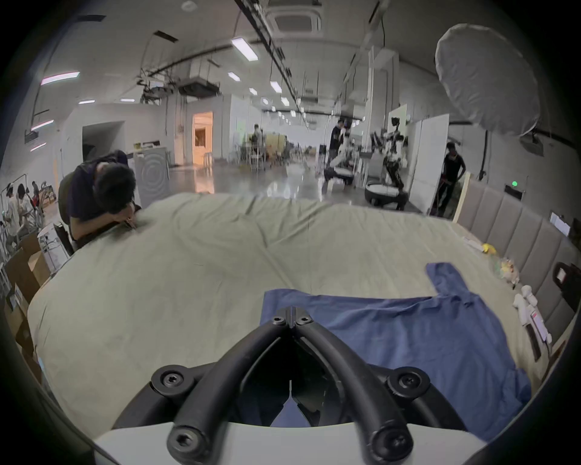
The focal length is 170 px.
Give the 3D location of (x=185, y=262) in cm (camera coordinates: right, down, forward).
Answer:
(-27.4, 7.7, 39.3)

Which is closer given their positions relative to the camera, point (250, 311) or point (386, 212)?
point (250, 311)

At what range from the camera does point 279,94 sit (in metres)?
5.59

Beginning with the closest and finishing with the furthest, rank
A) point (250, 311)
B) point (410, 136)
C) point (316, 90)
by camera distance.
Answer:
point (250, 311)
point (410, 136)
point (316, 90)

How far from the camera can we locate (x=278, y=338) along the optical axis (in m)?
0.08

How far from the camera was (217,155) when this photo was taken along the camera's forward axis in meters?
6.15

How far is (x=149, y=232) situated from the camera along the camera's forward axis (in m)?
0.51

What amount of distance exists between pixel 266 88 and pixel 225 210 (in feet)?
24.68

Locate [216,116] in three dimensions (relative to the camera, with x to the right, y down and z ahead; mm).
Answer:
(-2959, -4665, 5443)

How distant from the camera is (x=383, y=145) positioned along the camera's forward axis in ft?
6.88

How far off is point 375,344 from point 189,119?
8.43 meters

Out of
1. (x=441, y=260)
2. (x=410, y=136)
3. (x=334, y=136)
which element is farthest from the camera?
(x=334, y=136)

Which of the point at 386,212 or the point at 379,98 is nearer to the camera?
the point at 386,212

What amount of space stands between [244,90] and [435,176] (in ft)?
24.24

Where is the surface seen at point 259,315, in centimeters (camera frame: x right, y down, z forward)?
(-5.6, 14.9, 28.8)

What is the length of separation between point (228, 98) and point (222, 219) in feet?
23.51

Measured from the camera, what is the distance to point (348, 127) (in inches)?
129.27

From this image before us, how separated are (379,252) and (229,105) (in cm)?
737.5

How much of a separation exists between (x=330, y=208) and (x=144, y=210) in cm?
98.9

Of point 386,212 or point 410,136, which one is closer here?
point 386,212

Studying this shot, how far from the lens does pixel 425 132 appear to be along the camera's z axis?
2.19 metres

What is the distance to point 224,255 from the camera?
1.442 ft

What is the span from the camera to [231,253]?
45.0cm
